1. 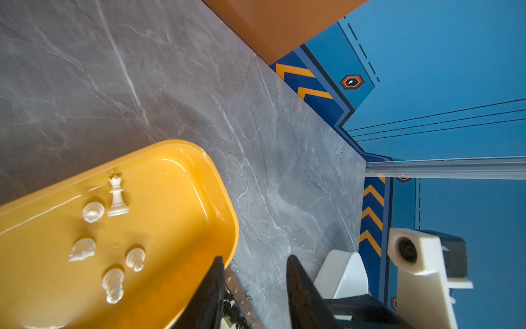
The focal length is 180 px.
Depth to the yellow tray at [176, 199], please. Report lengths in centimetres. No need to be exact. 26
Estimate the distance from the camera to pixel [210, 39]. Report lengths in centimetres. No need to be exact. 31
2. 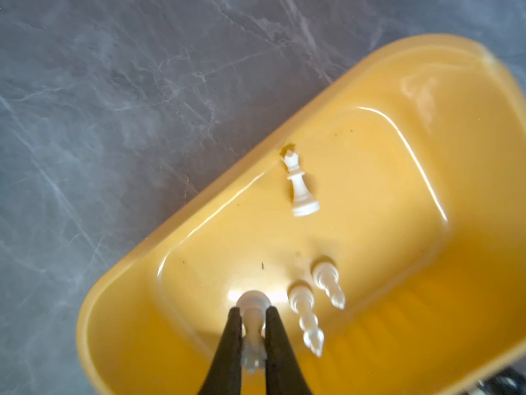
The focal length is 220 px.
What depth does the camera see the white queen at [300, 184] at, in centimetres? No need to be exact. 15
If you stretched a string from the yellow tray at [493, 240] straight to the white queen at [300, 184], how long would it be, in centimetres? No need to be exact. 12
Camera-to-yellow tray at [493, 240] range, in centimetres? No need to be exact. 14
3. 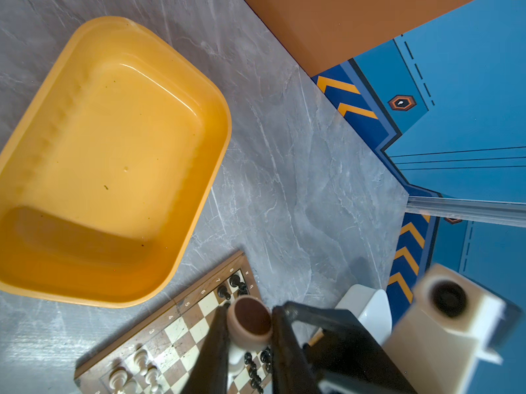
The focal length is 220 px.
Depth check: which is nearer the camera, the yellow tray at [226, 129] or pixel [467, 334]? pixel [467, 334]
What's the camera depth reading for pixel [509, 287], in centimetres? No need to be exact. 59
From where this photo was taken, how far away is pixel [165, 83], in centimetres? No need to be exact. 27
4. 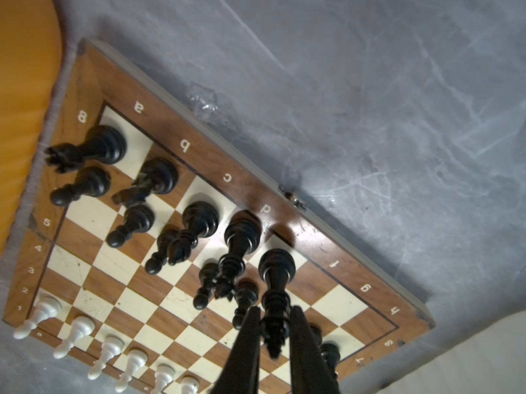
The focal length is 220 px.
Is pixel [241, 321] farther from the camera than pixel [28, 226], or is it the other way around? pixel [28, 226]
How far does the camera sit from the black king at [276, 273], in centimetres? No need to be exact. 11
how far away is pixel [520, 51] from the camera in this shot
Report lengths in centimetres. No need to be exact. 9
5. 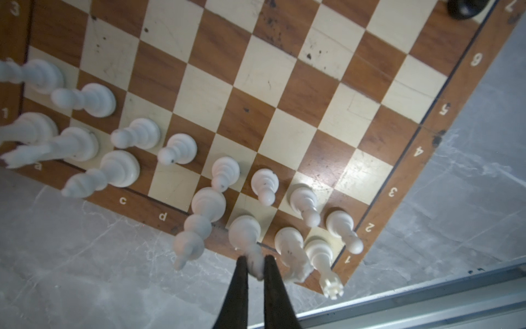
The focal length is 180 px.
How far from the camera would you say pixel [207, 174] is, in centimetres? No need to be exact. 11
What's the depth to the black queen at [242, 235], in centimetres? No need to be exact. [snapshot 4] 12
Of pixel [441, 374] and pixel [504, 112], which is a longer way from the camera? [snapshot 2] pixel [441, 374]
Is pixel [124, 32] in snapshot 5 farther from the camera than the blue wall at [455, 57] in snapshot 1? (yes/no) No.
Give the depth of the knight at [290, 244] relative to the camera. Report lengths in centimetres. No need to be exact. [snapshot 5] 11
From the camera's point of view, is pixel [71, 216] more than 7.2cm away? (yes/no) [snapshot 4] Yes.
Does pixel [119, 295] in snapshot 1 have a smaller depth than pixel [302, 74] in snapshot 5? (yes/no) No.
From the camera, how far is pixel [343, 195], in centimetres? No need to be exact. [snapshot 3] 54
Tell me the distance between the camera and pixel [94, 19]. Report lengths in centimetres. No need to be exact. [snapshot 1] 21
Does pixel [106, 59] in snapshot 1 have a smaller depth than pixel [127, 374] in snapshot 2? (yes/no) No.
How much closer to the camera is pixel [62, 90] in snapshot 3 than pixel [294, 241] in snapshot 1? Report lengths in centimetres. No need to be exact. 24
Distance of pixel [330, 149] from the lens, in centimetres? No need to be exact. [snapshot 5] 11
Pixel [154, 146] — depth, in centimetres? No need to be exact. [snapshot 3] 27
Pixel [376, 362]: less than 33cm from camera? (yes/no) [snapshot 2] Yes.
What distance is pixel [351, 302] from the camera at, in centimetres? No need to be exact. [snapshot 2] 18
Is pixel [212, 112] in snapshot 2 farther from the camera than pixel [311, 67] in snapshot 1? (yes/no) No.
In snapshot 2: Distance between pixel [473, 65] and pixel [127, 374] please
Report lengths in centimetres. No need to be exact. 23
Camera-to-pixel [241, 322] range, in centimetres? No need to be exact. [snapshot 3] 8
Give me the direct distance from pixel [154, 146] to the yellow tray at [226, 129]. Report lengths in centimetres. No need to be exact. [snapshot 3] 9
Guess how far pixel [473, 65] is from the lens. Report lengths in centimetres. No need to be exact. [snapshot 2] 10
